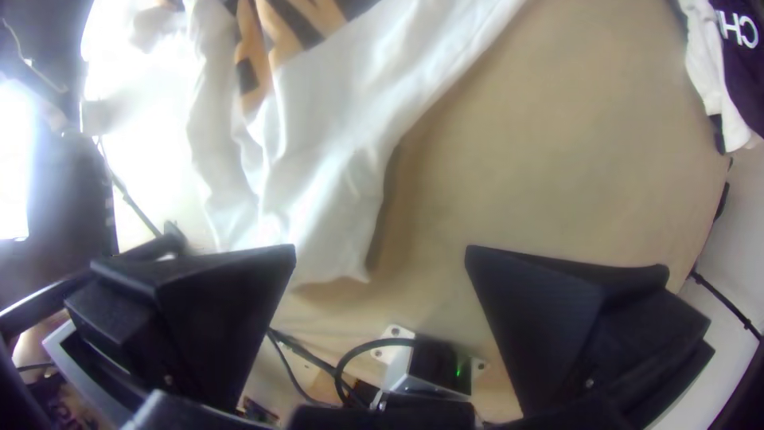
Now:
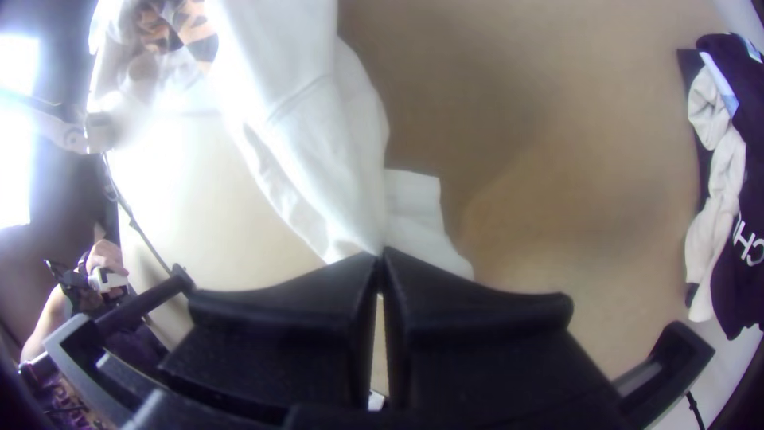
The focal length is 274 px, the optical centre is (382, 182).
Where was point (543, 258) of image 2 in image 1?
[551, 79]
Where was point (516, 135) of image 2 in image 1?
out of view
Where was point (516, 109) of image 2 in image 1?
out of view
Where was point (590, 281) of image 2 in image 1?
[611, 108]
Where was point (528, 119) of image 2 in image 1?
out of view
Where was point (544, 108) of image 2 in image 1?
out of view
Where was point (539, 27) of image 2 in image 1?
out of view
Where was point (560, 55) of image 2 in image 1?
out of view
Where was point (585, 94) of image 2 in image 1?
out of view
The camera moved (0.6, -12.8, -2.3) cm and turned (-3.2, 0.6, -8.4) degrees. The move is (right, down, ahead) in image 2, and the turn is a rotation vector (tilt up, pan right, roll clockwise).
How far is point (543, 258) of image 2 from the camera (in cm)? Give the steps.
Match in image 1: (551, 79)
Lens distortion: too large to triangulate
Depth ≈ 18.7 cm
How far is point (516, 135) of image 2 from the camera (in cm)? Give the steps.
Match in image 1: out of view, so can't triangulate
Depth ≈ 17.6 cm
